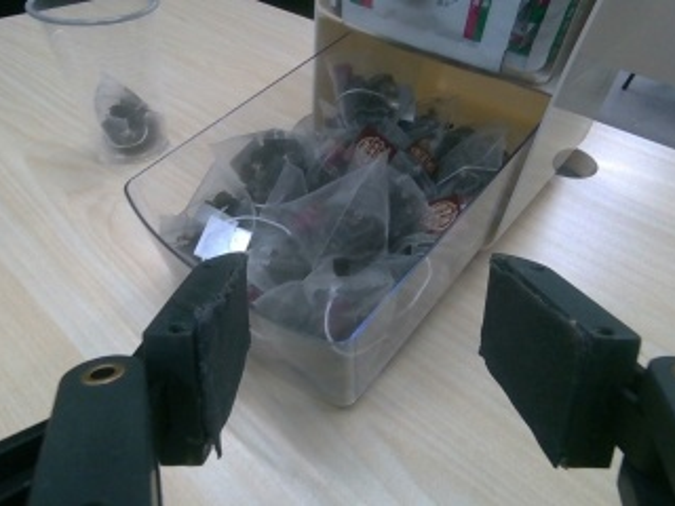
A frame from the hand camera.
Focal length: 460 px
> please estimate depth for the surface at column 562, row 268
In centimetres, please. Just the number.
26.0
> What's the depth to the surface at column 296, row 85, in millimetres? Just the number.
243
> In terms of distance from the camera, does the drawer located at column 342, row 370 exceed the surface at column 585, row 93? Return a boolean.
false
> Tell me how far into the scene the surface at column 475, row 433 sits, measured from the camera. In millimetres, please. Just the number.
188
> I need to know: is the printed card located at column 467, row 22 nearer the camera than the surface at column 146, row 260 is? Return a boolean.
true
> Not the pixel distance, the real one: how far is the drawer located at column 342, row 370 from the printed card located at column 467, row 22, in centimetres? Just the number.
14.0
